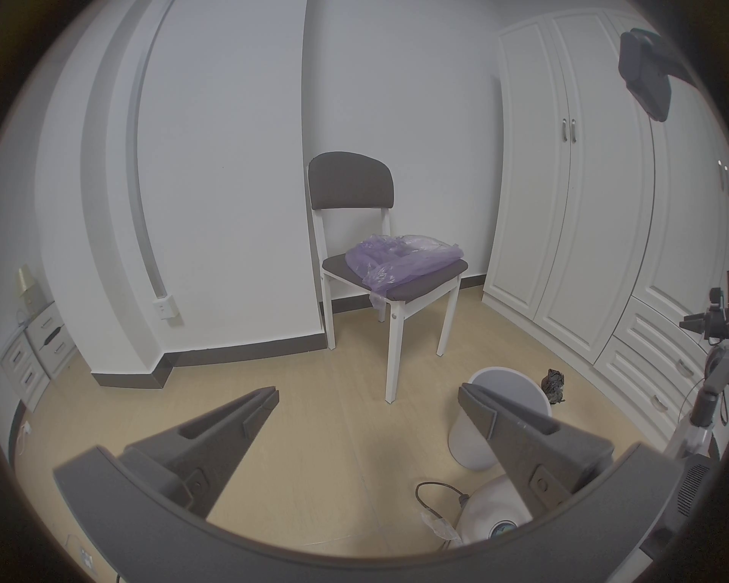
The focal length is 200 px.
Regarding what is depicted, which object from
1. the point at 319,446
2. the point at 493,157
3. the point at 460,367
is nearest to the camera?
the point at 319,446

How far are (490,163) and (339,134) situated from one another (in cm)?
101.4

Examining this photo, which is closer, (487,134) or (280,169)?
(280,169)

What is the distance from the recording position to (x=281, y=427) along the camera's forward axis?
21.01 inches

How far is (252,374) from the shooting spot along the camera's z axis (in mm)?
723

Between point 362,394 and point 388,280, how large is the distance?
466 mm

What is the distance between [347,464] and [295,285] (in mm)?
623

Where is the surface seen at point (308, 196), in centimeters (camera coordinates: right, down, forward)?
(-19.4, -33.9, 63.3)

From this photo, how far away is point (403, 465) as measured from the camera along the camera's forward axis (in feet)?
1.41

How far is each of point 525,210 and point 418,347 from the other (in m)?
0.91

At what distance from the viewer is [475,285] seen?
4.774 feet

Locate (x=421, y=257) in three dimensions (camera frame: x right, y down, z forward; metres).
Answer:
(0.149, -0.088, 0.485)

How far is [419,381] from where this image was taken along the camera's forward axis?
704 mm

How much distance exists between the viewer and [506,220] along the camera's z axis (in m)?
0.92

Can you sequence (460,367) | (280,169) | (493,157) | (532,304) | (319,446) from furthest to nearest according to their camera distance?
(493,157) > (532,304) > (460,367) > (280,169) > (319,446)

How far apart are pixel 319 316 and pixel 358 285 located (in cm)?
35.8

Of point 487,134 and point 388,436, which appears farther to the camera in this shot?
point 487,134

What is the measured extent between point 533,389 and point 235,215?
102.7 centimetres

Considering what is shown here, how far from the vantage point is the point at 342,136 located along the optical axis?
0.77 metres

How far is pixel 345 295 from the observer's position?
112.8cm

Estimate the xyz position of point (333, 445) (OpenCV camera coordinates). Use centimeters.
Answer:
(-9.0, 45.8, 49.1)

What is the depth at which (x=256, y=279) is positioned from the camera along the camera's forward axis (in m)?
0.67

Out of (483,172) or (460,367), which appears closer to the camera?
(460,367)
